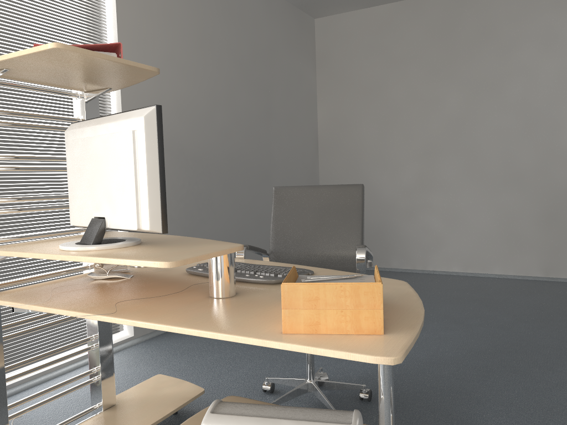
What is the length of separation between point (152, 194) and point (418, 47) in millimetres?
4641

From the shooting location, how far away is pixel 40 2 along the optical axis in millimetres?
2814

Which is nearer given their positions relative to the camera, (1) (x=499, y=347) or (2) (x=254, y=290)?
(2) (x=254, y=290)

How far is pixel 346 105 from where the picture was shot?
5756mm

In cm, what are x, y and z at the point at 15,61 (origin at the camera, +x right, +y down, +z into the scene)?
(-80, -45, 146)

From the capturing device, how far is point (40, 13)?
282 centimetres

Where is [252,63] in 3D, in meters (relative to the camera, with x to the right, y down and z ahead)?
(-0.29, -1.42, 4.67)

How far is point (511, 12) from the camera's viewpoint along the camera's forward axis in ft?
15.9

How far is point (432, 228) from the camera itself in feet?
17.7

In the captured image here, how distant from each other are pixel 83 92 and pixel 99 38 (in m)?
1.42

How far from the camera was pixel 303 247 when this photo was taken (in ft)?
8.19

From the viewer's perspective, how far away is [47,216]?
2.86 m

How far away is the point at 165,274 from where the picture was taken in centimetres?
188

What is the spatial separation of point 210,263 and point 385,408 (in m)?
0.64

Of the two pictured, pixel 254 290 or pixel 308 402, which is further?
pixel 308 402

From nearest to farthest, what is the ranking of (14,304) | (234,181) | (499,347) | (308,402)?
1. (14,304)
2. (308,402)
3. (499,347)
4. (234,181)

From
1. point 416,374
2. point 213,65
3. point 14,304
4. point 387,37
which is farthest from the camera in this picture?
point 387,37

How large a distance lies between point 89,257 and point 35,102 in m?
1.87

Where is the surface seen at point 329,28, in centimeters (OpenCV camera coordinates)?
(54, -217, 579)

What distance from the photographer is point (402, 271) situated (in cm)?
554

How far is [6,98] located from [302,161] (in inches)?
134

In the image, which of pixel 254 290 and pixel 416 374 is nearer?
pixel 254 290

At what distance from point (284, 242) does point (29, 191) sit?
4.85 feet
